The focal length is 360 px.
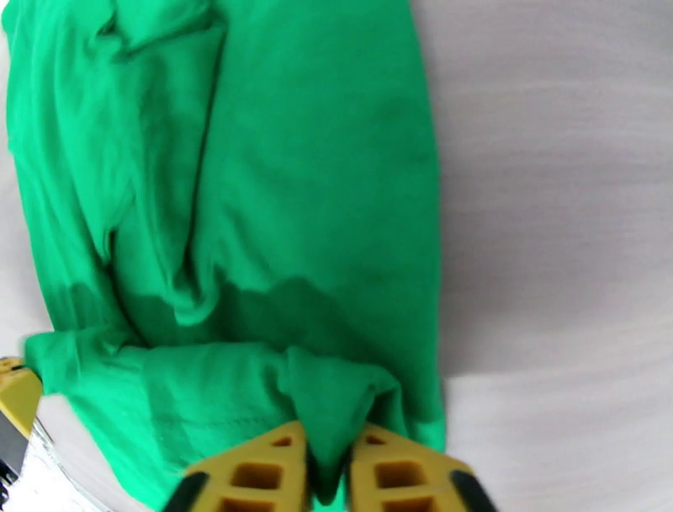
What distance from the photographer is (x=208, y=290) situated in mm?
106

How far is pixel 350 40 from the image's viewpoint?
74 millimetres

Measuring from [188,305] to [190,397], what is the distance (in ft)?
0.104

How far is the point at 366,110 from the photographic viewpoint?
80 millimetres

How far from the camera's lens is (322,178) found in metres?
0.087

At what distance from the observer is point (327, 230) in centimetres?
9.0

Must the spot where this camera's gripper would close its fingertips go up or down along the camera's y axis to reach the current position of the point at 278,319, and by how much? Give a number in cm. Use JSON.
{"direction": "up", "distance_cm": 3.1}

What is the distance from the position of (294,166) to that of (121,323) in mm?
107

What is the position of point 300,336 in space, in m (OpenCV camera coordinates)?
(-0.010, 0.022, 0.102)

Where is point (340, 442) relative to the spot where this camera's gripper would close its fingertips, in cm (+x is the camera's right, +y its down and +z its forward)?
(-0.1, -0.8, -1.7)

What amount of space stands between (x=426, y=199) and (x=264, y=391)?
0.070 metres

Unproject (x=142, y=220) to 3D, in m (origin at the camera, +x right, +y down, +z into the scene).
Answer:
(-0.064, -0.013, 0.104)

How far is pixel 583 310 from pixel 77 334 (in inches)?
7.83

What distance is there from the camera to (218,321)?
4.40 inches

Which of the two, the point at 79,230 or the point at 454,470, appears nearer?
the point at 454,470

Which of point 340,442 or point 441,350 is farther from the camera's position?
point 441,350

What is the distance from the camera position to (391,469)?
0.069m

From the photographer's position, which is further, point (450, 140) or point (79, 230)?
point (79, 230)

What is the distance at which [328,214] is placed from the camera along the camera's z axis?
8.9 centimetres

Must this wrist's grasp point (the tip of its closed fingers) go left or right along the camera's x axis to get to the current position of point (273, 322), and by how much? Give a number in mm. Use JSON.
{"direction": "left", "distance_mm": 21}

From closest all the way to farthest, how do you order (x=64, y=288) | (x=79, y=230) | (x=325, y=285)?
1. (x=325, y=285)
2. (x=79, y=230)
3. (x=64, y=288)

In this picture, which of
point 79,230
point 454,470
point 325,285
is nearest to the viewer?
point 454,470

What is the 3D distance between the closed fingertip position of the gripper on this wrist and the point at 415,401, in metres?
0.024

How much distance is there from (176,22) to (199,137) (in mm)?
40

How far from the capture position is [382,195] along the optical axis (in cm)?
8.5

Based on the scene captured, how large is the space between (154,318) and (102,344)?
0.036m

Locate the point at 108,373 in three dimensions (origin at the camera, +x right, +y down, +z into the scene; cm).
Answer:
(-9.8, 4.9, 12.3)
